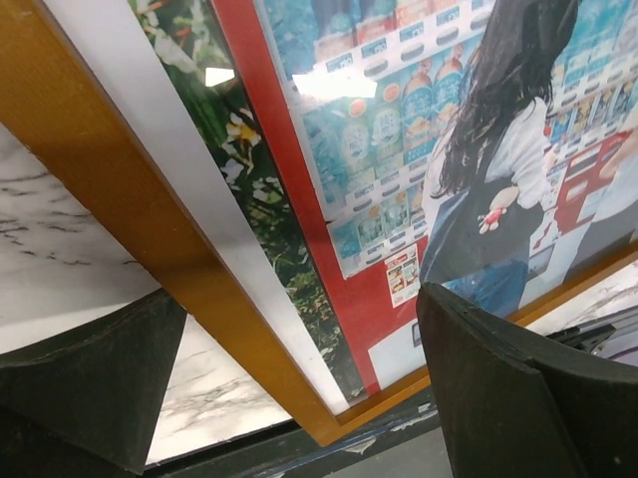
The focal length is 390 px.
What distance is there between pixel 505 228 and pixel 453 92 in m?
0.100

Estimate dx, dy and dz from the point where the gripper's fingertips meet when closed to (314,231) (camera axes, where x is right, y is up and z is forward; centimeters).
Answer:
(0.4, 2.3, 0.0)

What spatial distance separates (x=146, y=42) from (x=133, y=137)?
0.023 meters

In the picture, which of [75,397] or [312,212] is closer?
[75,397]

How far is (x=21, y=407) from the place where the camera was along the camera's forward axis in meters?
0.064

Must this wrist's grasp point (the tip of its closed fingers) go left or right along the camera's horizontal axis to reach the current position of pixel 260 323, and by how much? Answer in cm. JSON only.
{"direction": "left", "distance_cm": 2.0}

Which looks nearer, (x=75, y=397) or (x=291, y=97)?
(x=75, y=397)

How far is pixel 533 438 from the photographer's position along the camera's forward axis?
0.229ft

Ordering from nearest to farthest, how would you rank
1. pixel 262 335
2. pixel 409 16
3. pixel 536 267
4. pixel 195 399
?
pixel 409 16 → pixel 262 335 → pixel 195 399 → pixel 536 267

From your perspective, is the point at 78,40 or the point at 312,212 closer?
the point at 78,40

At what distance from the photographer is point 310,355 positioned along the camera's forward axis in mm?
202

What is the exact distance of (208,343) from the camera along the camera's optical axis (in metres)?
0.182

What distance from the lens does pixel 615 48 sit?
0.155m

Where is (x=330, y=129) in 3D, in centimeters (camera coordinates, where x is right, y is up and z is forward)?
(0.3, 3.6, 12.3)

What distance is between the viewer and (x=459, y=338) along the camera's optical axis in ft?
0.345

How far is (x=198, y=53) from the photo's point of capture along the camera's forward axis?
94mm

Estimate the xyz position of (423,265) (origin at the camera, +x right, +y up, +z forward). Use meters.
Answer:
(0.051, -0.011, 0.195)

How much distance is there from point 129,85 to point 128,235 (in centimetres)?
4.3

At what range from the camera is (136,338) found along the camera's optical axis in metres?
0.104

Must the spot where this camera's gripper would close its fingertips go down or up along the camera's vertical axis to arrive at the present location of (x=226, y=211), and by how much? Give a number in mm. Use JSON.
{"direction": "up", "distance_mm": 29}

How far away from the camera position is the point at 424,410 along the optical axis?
0.404m

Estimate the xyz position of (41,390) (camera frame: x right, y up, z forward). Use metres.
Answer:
(-0.050, -0.026, 0.069)

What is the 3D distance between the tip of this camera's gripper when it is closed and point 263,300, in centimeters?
2.2

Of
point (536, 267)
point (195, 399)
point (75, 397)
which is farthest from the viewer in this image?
point (536, 267)

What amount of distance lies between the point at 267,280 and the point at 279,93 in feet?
0.242

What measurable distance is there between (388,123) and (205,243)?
7.3 centimetres

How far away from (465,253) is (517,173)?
0.156ft
